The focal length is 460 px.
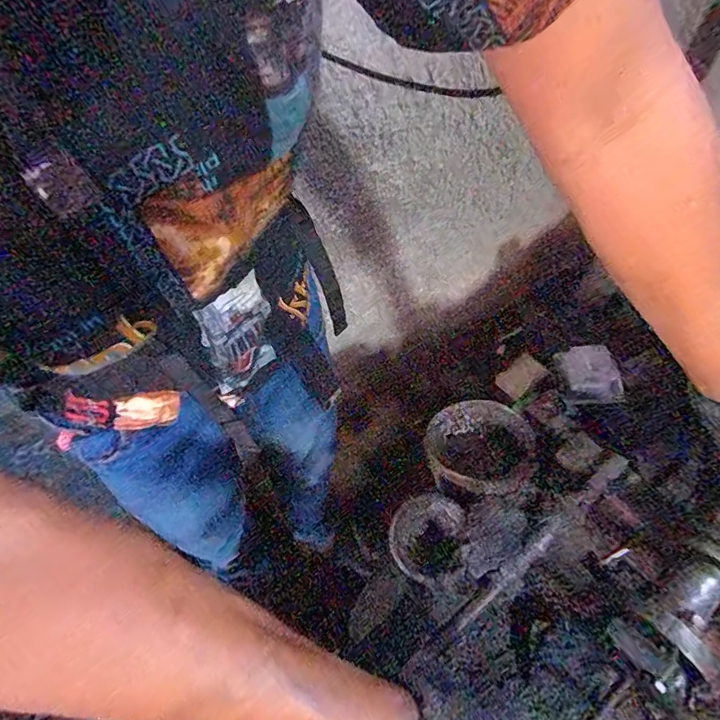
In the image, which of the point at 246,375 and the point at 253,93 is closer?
the point at 253,93

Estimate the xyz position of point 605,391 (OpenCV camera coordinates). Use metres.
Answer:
(0.304, 0.039, 0.572)

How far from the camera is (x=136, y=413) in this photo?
1.500 ft

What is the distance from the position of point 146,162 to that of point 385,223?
801 millimetres

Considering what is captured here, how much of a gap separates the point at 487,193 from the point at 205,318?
34.73 inches

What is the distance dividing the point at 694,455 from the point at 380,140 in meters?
0.675

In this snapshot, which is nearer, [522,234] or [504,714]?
[504,714]

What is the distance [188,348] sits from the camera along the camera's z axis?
400mm

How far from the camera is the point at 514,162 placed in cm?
106.3

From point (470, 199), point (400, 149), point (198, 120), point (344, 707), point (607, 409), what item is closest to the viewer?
point (198, 120)

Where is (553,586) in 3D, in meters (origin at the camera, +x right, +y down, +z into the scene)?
(0.204, 0.238, 0.486)

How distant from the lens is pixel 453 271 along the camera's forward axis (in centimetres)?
119.9

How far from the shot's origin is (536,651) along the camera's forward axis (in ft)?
1.549

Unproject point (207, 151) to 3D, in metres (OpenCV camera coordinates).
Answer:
(-0.071, -0.097, 0.215)

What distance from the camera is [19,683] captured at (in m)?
0.191

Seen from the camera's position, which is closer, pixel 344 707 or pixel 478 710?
pixel 344 707

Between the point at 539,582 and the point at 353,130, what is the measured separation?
2.358 feet

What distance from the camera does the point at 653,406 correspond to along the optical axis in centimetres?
52.9

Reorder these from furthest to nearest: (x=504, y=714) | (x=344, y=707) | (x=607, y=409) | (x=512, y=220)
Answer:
(x=512, y=220), (x=607, y=409), (x=504, y=714), (x=344, y=707)

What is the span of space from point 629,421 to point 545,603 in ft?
0.737

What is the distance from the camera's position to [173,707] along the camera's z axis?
0.216m

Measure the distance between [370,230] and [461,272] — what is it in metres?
0.364

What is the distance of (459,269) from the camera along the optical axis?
3.965 feet
